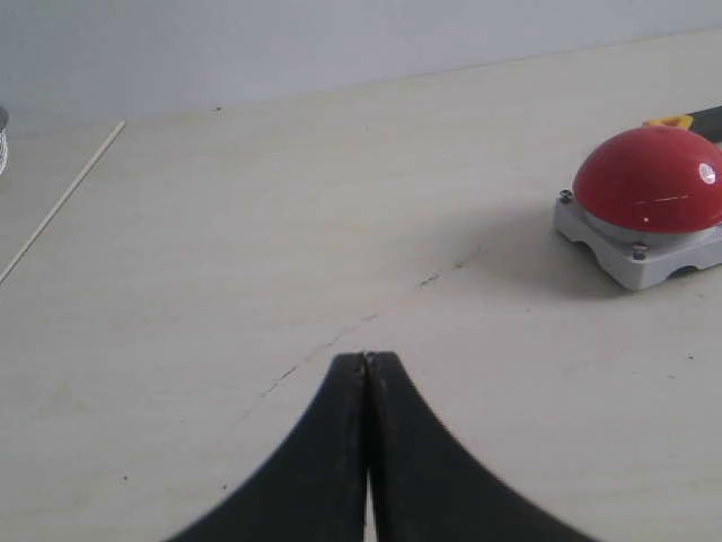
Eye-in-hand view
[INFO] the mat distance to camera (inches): Not in frame.
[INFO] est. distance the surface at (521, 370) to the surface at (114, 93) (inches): 23
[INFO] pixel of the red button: (651, 177)
